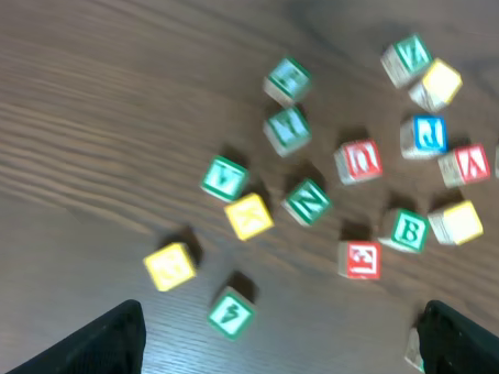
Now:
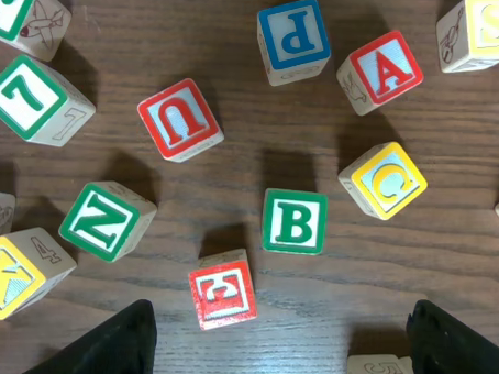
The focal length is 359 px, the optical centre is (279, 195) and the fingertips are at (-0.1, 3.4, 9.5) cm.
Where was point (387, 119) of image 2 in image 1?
[461, 193]
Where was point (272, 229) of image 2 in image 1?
[396, 230]
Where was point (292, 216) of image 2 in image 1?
[410, 227]
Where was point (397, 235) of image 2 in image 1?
[455, 261]
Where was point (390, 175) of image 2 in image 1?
[464, 220]
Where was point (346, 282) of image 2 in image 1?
[420, 280]
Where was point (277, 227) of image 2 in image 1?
[400, 230]
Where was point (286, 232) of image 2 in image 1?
[405, 235]
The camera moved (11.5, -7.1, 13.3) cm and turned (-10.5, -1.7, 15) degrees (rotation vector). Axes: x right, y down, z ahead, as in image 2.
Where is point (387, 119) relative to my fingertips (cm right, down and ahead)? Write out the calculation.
In image 1: (461, 193)
Lens distortion: small
Corrected for the turn = (461, 193) rotated by (10.5, 1.7, -15) degrees = (464, 75)
Disparity in x = 464 - 387 = 77 px
Pixels from centre = 464 - 279 = 185 px
Depth = (focal length · move right - pixels from centre · move ahead) / disparity = (359 · 11.5 - 185 · 13.3) / 77 = (4128.5 - 2460.5) / 77 = 1668 / 77 = 21.7 cm
Right of the camera = (x - centre x) · depth / focal length = (387 - 279) · 21.7 / 359 = 6.5 cm
Down from the camera = (y - centre y) · depth / focal length = (119 - 195) · 21.7 / 359 = -4.6 cm
From the fingertips = (right, down, depth) - fingertips = (6.5, -4.6, 21.7) - (-0.1, 3.4, 9.5) = (6.6, -8.0, 12.2) cm
Between the fingers? no
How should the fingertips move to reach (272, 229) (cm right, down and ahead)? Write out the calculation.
In image 1: (396, 230)
Lens distortion: small
Corrected for the turn = (396, 230) rotated by (10.5, 1.7, -15) degrees = (405, 131)
Disparity in x = 405 - 272 = 133 px
Pixels from centre = 405 - 279 = 126 px
Depth = (focal length · move right - pixels from centre · move ahead) / disparity = (359 · 11.5 - 126 · 13.3) / 133 = (4128.5 - 1675.8) / 133 = 2452.7 / 133 = 18.4 cm
Right of the camera = (x - centre x) · depth / focal length = (272 - 279) · 18.4 / 359 = -0.4 cm
Down from the camera = (y - centre y) · depth / focal length = (229 - 195) · 18.4 / 359 = 1.7 cm
From the fingertips = (right, down, depth) - fingertips = (-0.4, 1.7, 18.4) - (-0.1, 3.4, 9.5) = (-0.3, -1.7, 8.9) cm
Between the fingers? no
